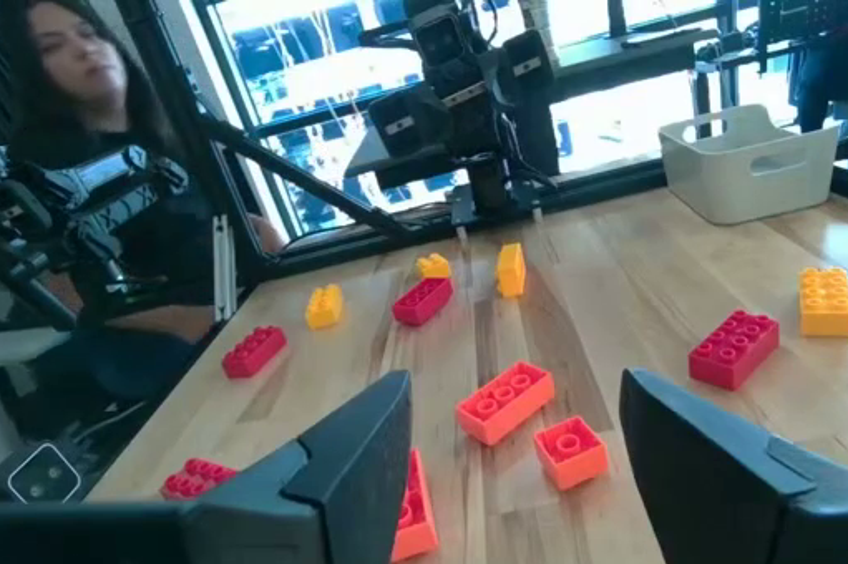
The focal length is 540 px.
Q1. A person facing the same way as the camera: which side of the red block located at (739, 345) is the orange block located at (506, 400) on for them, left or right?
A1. left

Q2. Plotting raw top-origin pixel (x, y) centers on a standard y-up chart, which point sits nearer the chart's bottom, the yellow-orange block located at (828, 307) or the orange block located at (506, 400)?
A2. the yellow-orange block

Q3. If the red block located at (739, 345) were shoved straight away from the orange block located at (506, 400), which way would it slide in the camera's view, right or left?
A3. right

